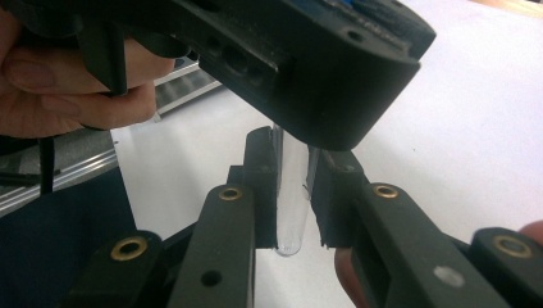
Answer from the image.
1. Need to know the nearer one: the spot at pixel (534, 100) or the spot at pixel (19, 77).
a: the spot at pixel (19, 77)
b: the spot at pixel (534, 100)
a
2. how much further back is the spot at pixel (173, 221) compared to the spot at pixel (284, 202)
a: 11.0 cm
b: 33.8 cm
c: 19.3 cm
a
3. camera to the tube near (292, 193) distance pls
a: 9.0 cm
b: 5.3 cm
a
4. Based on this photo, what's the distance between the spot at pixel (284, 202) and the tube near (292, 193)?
0.4 cm.
